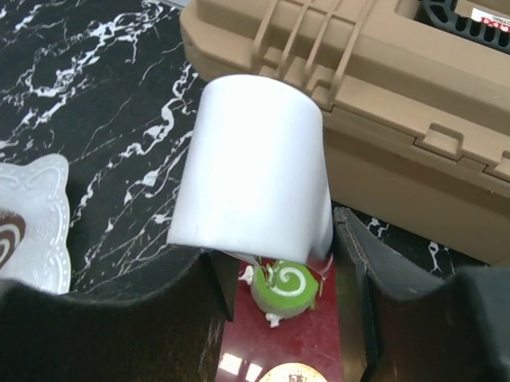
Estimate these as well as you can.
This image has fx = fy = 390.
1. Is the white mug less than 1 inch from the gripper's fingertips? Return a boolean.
False
